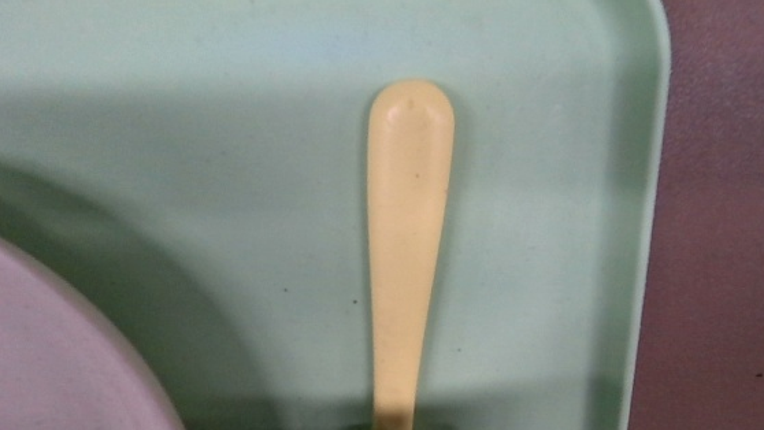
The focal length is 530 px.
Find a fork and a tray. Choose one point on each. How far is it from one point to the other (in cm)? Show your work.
Fork: at (410, 117), depth ≈ 12.8 cm
Tray: at (178, 97), depth ≈ 13.3 cm
Difference across the image ≈ 5.9 cm
Depth difference = 13.3 - 12.8 = 0.5 cm
Distance = √(difference across the image² + depth difference²) = √(5.9² + 0.5²) = 5.9 cm
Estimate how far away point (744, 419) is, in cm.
17.2
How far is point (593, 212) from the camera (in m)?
0.146
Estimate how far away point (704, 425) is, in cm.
17.2
